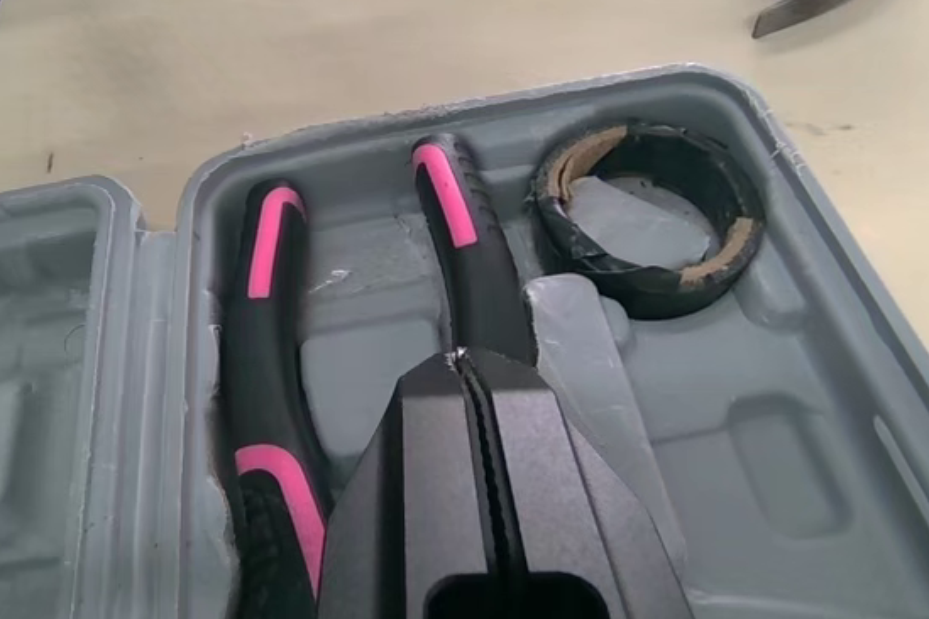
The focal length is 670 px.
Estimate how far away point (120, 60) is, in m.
0.20
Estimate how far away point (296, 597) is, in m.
0.10
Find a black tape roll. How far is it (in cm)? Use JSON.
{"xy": [689, 164], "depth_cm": 13.7}
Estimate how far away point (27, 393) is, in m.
0.13
